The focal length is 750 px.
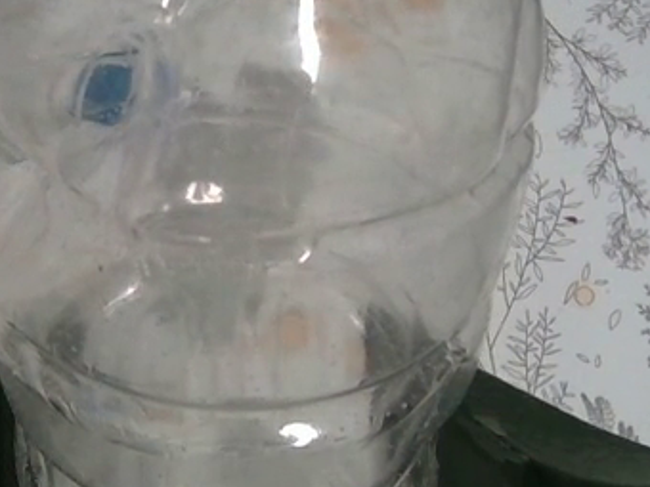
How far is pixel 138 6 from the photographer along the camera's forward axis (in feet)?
1.096

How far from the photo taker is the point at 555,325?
0.316m

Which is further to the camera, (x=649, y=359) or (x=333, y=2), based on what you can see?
(x=333, y=2)

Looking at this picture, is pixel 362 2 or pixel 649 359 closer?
pixel 649 359

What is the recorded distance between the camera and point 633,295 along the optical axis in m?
0.317

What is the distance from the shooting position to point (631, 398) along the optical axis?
1.024ft

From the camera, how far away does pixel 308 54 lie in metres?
0.336

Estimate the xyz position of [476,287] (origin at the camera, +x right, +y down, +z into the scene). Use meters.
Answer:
(0.061, 0.018, 0.322)

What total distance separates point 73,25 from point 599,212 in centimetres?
24.1

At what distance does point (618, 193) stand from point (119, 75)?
216 mm

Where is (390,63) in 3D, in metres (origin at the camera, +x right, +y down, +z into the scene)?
(0.028, -0.080, 0.337)

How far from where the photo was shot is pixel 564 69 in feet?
1.077

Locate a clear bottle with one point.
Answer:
(241, 239)

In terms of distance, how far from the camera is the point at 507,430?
87 millimetres

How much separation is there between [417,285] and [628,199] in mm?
90

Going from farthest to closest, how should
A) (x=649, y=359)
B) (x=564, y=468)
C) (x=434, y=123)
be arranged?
1. (x=434, y=123)
2. (x=649, y=359)
3. (x=564, y=468)

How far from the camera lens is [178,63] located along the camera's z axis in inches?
12.98

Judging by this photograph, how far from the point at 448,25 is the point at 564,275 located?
0.390 feet
